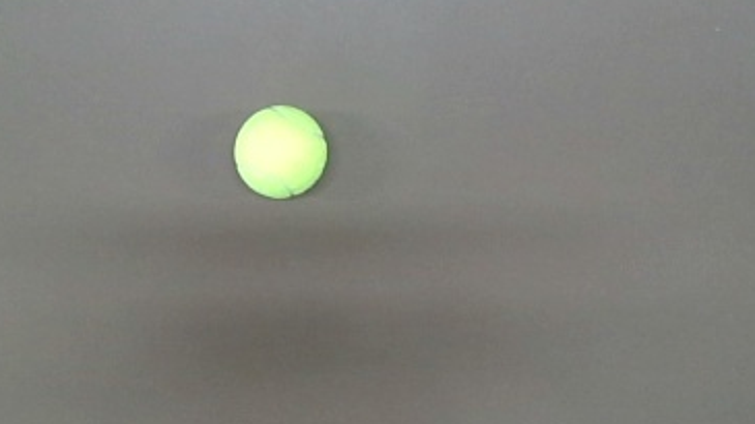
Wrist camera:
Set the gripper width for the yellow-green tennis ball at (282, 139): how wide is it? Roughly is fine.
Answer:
65 mm
